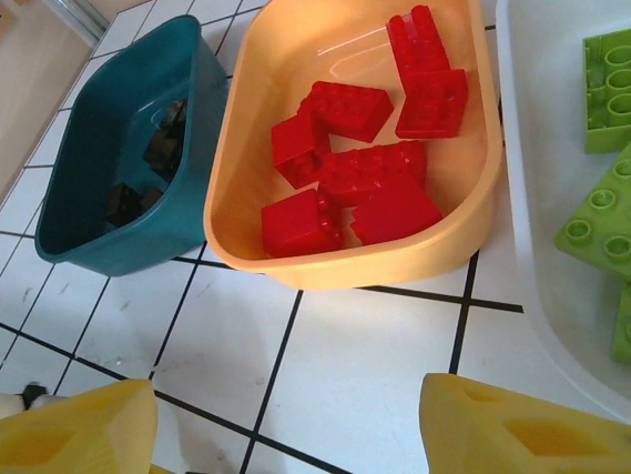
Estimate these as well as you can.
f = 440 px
how far left-right is the teal tub at x=100, y=223 relative to the hand
Give it in cm. A rough figure will do.
=> 17 to the left
Along the approach axis only, how far from the fingertips to the teal tub at x=100, y=223 in cm? A rough figure will do. Just the number.
=> 31
Quick one: lateral offset from the jaws to the orange tub at x=365, y=261 in cm? A rough figure will do.
=> 4 to the right
Sideways distance, fingertips to the white tub at x=526, y=190 in cm? A rough figure will do.
=> 10 to the right
how much further does the gripper need to advance to be level with the white tub at x=526, y=190
Give it in cm. A rough figure will do. Just the number.
=> 10
